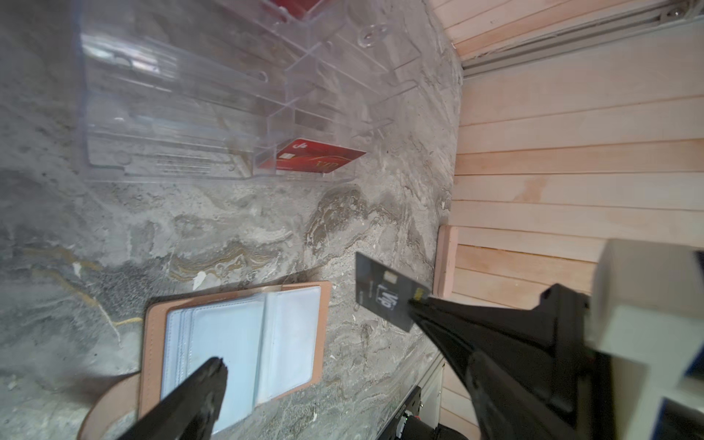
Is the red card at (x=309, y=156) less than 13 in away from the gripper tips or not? Yes.
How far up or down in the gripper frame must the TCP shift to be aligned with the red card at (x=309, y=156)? Up: 1.7 in.
